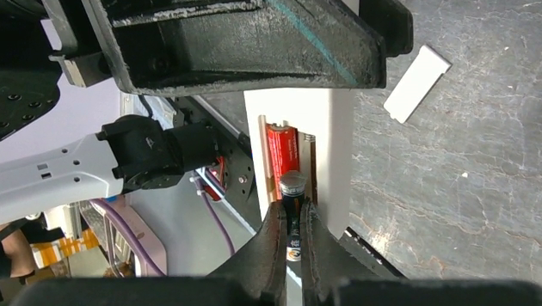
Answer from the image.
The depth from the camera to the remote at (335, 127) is 12.1 centimetres.
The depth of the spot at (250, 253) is 9.2 centimetres.
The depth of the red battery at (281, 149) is 13.5 centimetres.
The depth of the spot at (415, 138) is 30.6 centimetres.
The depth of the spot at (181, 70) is 13.1 centimetres.
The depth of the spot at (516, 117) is 24.3 centimetres.
